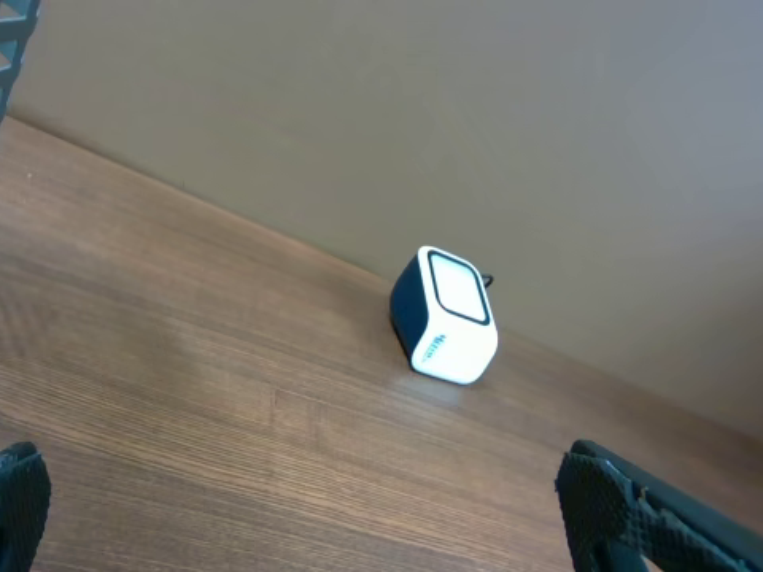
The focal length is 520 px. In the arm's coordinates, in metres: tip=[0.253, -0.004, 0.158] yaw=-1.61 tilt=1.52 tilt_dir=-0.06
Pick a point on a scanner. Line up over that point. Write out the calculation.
Scanner: at (447, 318)
Spot straight below the gripper: below the image
Offset right in the image ≈ 0.205 m
Offset up in the image ≈ 0.350 m
Image right, in the arm's axes = (cos(yaw), sin(yaw)) = (cos(-1.61), sin(-1.61)) = (-0.039, -0.999)
Image up, in the arm's axes = (-sin(yaw), cos(yaw)) = (0.999, -0.039)
Move = offset right × image right + offset up × image up = 0.205 × (-0.039, -0.999) + 0.350 × (0.999, -0.039) = (0.342, -0.218) m
Target = tip + move = (0.253, -0.004) + (0.342, -0.218) = (0.595, -0.222) m
Length of the move = √(0.342² + (-0.218)²) = 0.406 m
Already lined up (within 0.02 m)? 0.406 ≥ 0.02, so no
